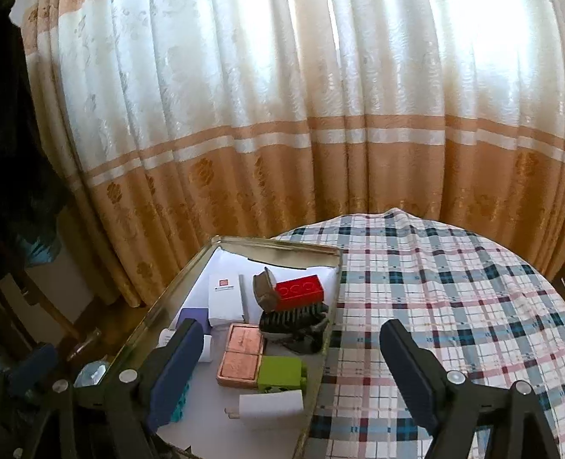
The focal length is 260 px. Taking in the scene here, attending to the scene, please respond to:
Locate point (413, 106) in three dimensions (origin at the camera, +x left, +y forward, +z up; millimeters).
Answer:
(-282, 480, 276)

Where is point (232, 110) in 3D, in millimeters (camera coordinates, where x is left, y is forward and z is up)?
(118, 574, 284)

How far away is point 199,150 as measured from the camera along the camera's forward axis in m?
0.689

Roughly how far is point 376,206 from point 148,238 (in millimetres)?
810

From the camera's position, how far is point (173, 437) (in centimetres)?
17.2

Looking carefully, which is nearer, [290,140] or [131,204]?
[290,140]

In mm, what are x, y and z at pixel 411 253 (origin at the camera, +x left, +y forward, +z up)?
(-200, 373, -35)

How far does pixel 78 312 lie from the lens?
1066 millimetres

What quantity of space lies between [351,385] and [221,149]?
2.225 ft

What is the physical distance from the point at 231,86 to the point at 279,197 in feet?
1.073

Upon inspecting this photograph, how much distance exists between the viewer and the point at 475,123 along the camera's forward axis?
457mm

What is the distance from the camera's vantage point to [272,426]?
176mm

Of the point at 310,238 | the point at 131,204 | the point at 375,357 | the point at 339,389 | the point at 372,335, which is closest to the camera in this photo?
the point at 339,389

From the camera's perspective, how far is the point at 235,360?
0.235 metres

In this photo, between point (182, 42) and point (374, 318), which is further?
point (182, 42)

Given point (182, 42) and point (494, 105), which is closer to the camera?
point (494, 105)

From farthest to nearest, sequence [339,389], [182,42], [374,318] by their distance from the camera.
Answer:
[182,42], [374,318], [339,389]

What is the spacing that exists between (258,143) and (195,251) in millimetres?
455

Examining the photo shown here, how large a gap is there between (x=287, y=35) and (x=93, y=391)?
64.0 cm

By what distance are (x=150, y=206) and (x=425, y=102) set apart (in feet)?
3.036

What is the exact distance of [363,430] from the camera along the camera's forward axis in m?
0.177

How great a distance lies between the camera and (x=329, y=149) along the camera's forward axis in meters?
0.599

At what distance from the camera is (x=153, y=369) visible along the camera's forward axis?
2.80 inches
